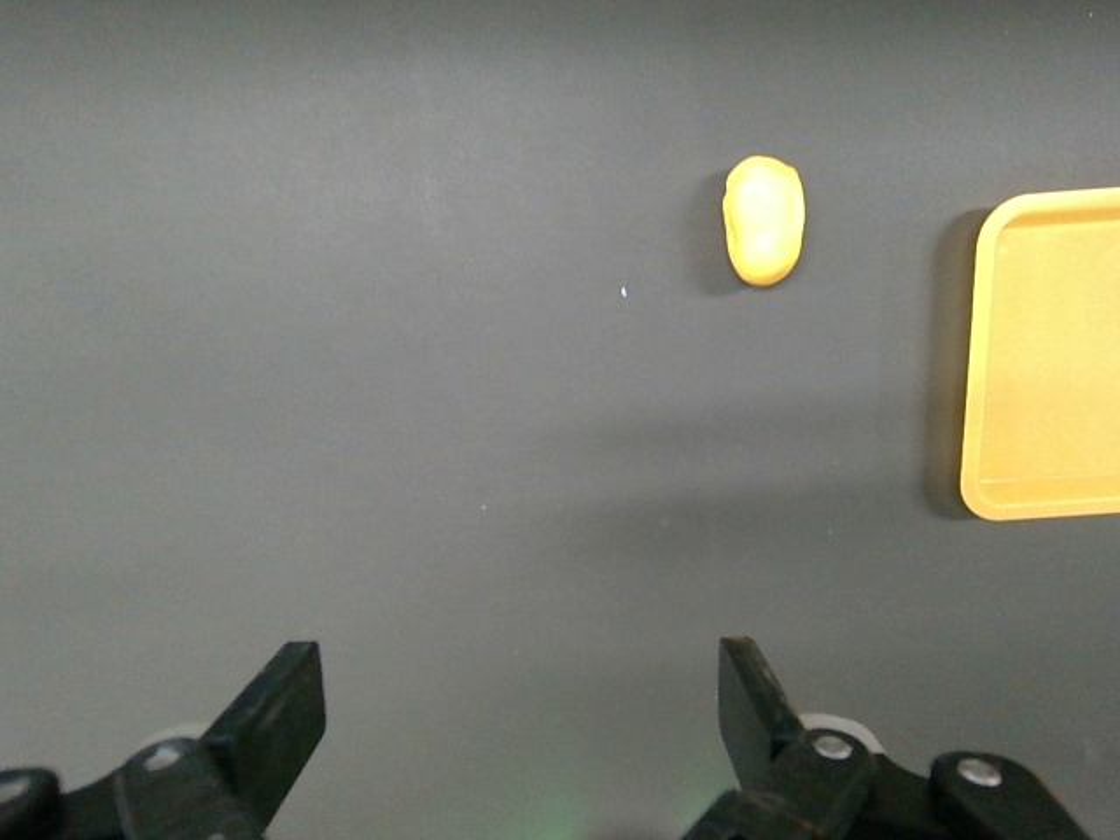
In this image, the depth of the tray is roughly 22in.
Judging from the image, the potato is about 4in long.
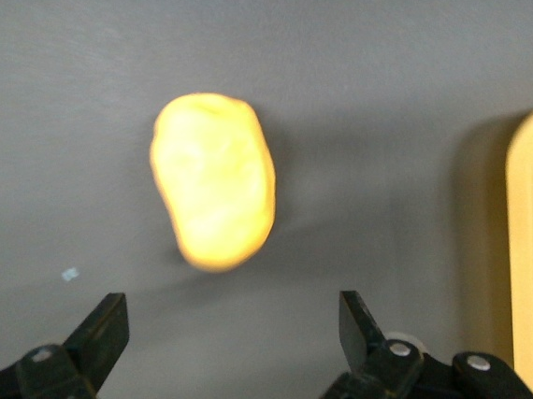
In this image, the depth of the potato is roughly 7in.
